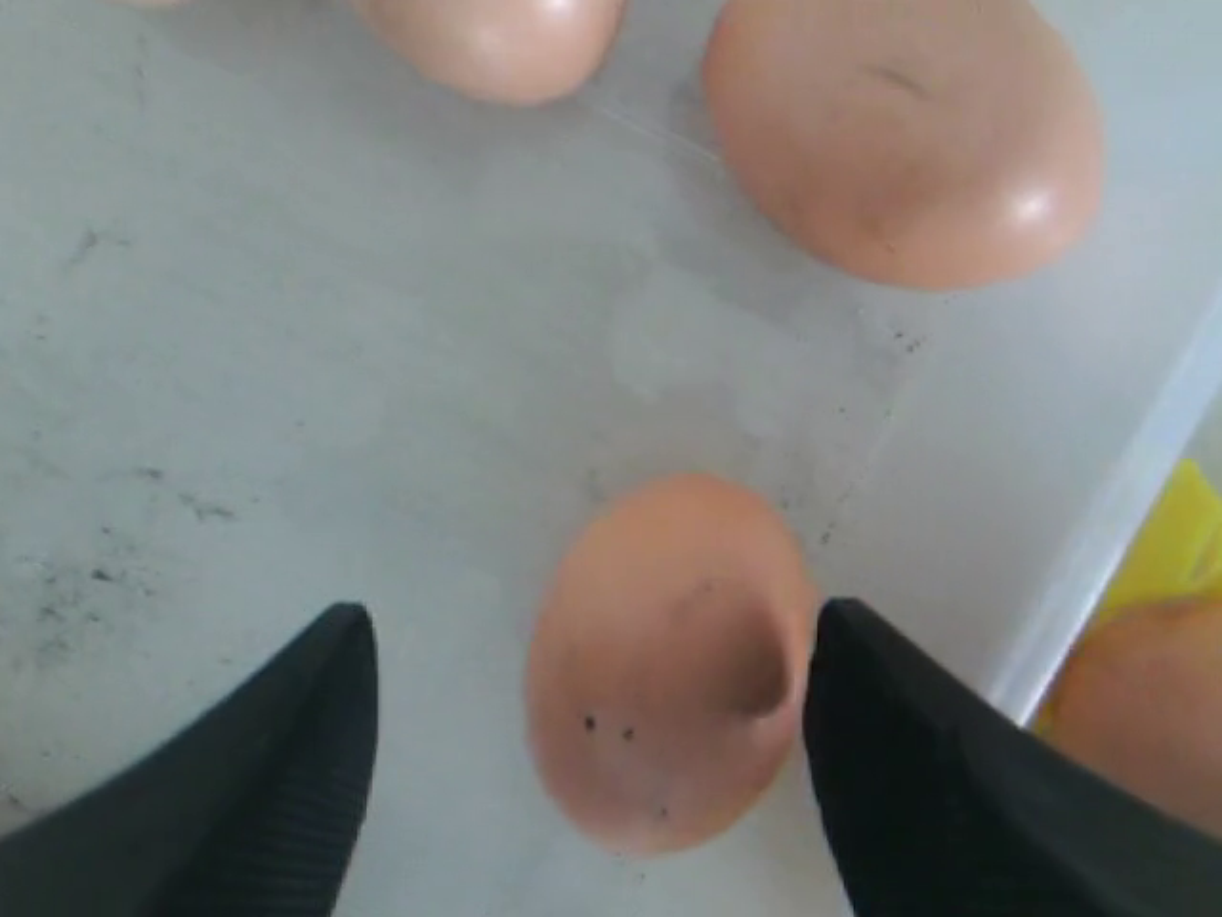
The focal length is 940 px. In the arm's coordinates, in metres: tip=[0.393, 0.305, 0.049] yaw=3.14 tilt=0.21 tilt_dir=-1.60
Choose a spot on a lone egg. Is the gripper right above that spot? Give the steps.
Lone egg: pixel (659, 658)
Spot straight below the gripper: (603, 666)
Error right in the picture ≈ 0.007 m
Error up in the picture ≈ 0.003 m
Picture right, in the arm's axes = (cos(yaw), sin(yaw)) = (cos(3.14), sin(3.14)) = (-1.000, 0.002)
Picture up, in the arm's axes = (-sin(yaw), cos(yaw)) = (-0.002, -1.000)
Move = error right · picture right + error up · picture up = 0.007 · (-1.000, 0.002) + 0.003 · (-0.002, -1.000) = (-0.007, -0.003) m
New position = tip + move = (0.393, 0.305) + (-0.007, -0.003) = (0.386, 0.302) m
Length of the move = √((-0.007)² + (-0.003)²) = 0.008 m
Lined up (within 0.02 m)? 0.008 < 0.02, so yes
